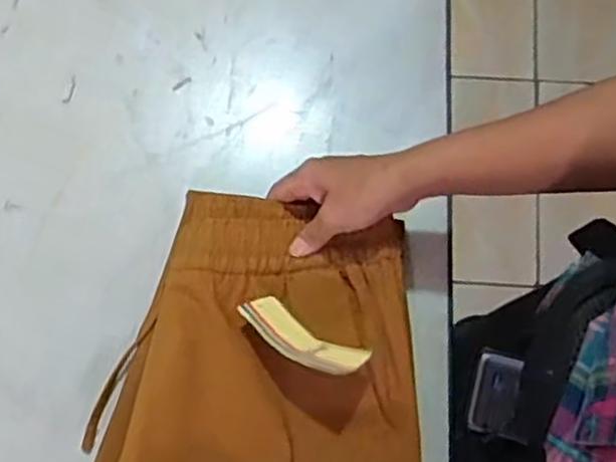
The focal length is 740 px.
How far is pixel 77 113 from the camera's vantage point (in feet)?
2.057

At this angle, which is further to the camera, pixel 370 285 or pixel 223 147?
pixel 223 147

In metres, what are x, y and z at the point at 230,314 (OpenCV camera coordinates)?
(-0.056, 0.061, 0.540)

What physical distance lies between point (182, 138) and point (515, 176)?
278 mm

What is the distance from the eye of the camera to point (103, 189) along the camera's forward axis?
614 millimetres

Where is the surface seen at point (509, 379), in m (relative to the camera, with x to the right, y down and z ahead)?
(0.130, 0.096, 0.485)

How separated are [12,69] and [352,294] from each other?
352mm

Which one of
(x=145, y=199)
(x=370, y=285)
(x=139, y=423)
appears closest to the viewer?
(x=139, y=423)

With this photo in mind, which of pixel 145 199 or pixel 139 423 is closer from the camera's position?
pixel 139 423

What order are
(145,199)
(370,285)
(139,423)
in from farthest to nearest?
1. (145,199)
2. (370,285)
3. (139,423)

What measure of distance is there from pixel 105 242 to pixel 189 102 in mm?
138

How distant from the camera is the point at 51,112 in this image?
24.62 inches

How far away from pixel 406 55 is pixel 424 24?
1.32 inches

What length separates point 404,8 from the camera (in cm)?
65.8

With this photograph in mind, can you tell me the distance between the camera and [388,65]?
25.55 inches

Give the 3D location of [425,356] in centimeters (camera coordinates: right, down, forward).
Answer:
(9.3, 9.9, 59.2)

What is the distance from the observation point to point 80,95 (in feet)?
2.076

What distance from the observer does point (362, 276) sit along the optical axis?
21.75 inches

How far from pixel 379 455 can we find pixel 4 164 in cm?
37.9

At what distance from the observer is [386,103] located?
0.640 m

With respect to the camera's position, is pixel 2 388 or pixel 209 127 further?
pixel 209 127

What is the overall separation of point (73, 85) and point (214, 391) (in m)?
0.296

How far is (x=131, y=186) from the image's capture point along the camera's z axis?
0.614m
